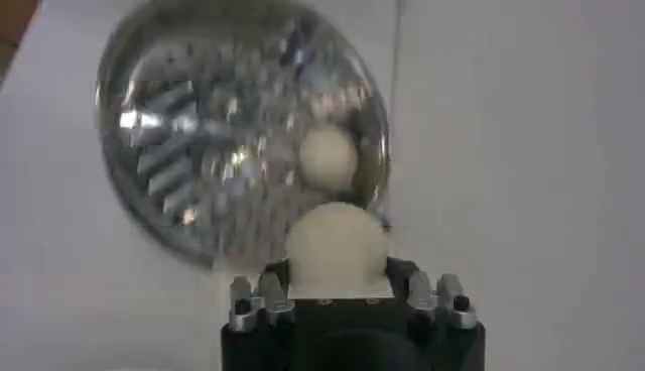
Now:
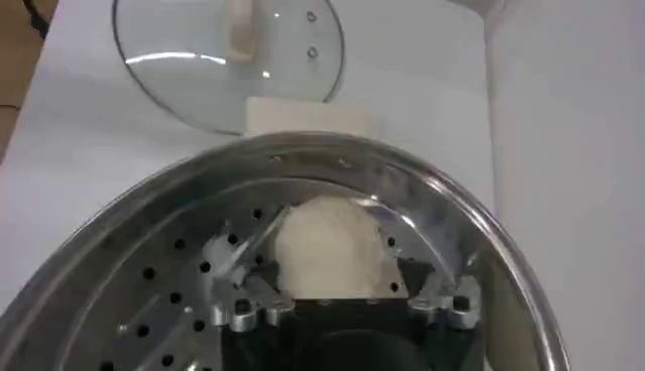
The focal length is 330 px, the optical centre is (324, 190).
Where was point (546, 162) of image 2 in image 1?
[420, 94]
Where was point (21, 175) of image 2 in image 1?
[51, 21]
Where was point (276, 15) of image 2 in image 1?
out of view
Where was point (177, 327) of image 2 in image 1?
[185, 89]
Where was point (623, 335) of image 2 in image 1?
[442, 181]
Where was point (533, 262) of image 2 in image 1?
[406, 157]
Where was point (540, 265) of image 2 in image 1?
[409, 158]
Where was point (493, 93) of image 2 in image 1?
[397, 54]
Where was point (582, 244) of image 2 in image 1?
[431, 137]
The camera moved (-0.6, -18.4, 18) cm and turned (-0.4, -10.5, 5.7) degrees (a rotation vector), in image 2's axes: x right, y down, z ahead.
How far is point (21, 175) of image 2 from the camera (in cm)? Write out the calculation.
In image 1: (51, 21)
Lens distortion: small
Corrected for the turn = (51, 21) rotated by (0.4, 10.5, -5.7) degrees = (127, 61)
Shift in y = 61 - 175 = -114 px
Pixels from centre = 61 - 190 = -129 px
Depth = (focal length * move down - pixels from centre * move ahead) / shift = (330 * (-18.4) - (-129) * 18) / (-114) = (-6072 - (-2322)) / (-114) = -3750 / (-114) = 32.9 cm
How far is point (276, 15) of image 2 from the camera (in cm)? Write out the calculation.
In image 1: out of view, so can't triangulate
Estimated depth ~ 45.6 cm
